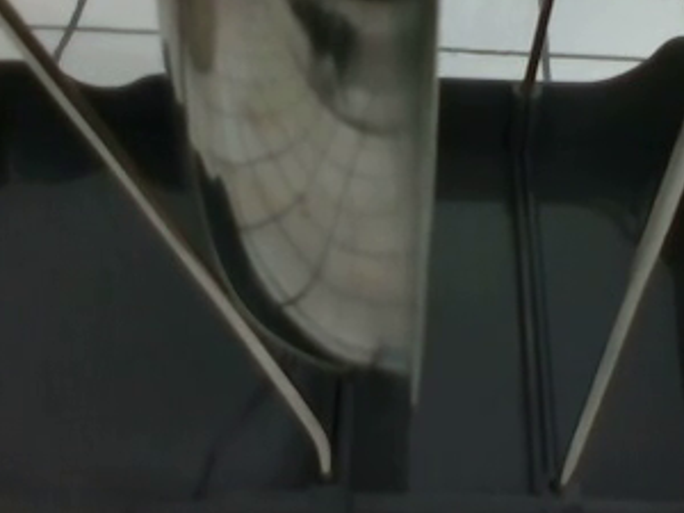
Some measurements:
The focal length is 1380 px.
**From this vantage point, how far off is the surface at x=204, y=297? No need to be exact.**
I'd estimate 14 in.

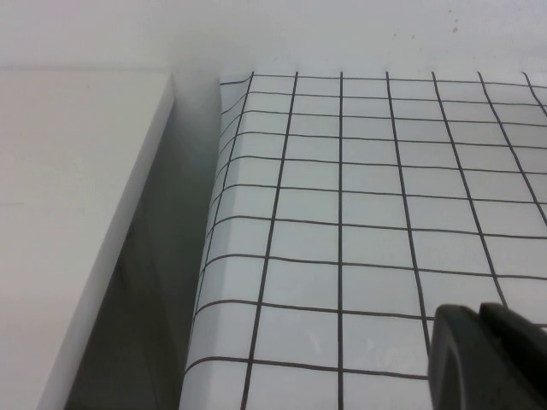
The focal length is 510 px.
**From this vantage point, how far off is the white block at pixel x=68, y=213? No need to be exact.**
I'd estimate 15 in.

